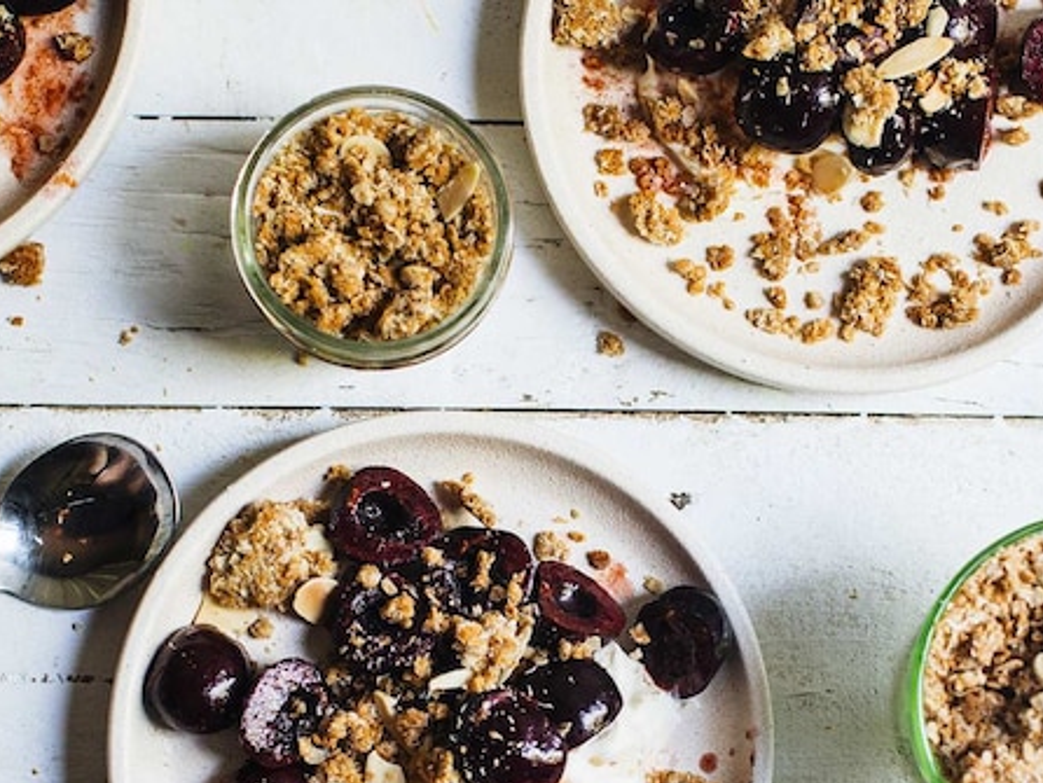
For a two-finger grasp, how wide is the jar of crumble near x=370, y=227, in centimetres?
7.0 centimetres
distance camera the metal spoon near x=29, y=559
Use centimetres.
59.0 centimetres
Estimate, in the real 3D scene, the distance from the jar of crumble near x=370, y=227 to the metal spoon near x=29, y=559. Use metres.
0.126 metres
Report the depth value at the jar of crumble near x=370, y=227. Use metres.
0.568 metres
